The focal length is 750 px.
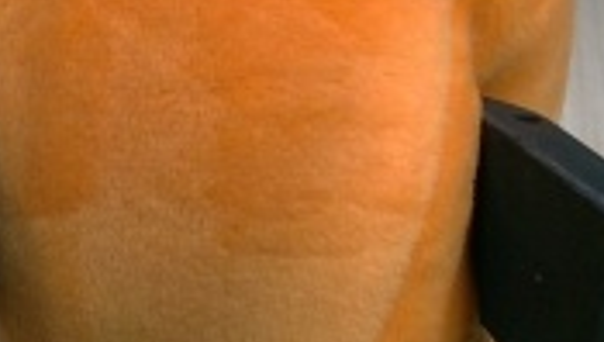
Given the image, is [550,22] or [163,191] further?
[550,22]

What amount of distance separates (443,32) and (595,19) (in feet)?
0.62

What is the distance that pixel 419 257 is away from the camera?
8.0 cm

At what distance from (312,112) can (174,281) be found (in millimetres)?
21

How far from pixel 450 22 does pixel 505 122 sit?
0.052 ft

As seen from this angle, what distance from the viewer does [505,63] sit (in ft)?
0.32

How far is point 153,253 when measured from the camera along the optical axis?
7.4cm

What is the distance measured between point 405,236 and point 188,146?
0.02 m

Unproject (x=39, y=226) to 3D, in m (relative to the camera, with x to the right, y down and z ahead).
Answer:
(-0.027, 0.006, 0.076)

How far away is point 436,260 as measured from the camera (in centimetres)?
8.2

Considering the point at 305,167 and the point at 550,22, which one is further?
the point at 550,22

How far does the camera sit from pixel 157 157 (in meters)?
0.07

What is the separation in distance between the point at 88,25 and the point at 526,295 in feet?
0.17

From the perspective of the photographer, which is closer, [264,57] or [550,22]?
[264,57]

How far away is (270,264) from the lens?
7.4 cm

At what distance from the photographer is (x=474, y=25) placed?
0.289ft

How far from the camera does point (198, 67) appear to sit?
7.3 cm

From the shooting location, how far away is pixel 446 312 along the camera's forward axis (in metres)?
0.09

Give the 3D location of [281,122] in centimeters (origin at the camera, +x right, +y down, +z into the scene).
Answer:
(-0.2, -0.5, 7.4)

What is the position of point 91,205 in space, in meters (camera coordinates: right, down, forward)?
(-0.021, 0.004, 0.075)

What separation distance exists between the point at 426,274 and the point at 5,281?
0.04 m
